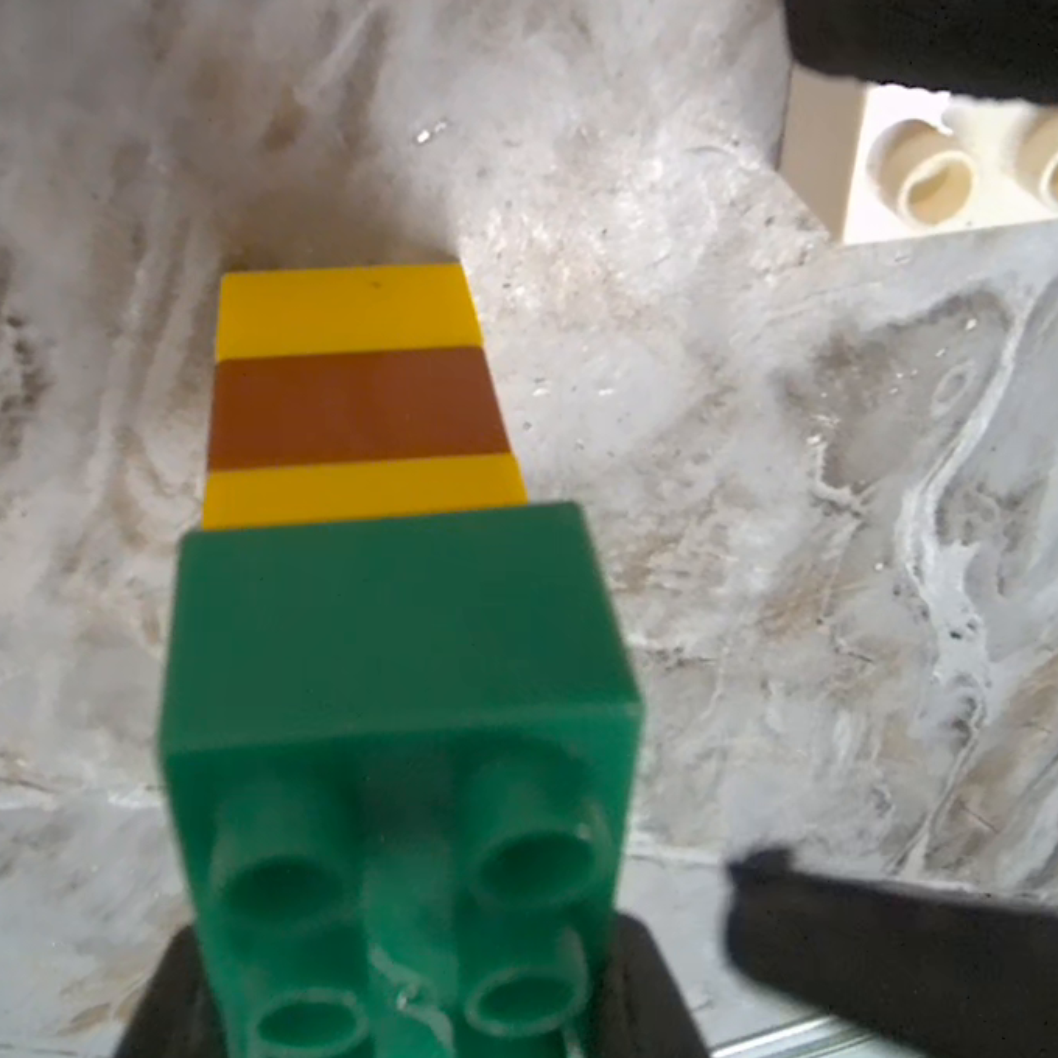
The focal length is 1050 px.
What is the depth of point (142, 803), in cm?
19.4
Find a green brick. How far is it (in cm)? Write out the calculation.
Position in the image: (405, 691)
Edges: (190, 887), (619, 854)
Span in pixels = √((619 - 190)² + (887 - 854)²) = 430 px
Actual span ≈ 2.8 cm
Depth = focal length × actual span / span in pixels = 1050 × 2.8 / 430 = 6.8 cm
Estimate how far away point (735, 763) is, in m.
0.205
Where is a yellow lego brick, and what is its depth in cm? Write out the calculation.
Position in the image: (311, 490)
Edges: (206, 501), (521, 480)
Span in pixels = √((521 - 206)² + (501 - 480)²) = 316 px
Actual span ≈ 3.1 cm
Depth = focal length × actual span / span in pixels = 1050 × 3.1 / 316 = 10.3 cm
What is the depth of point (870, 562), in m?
0.179
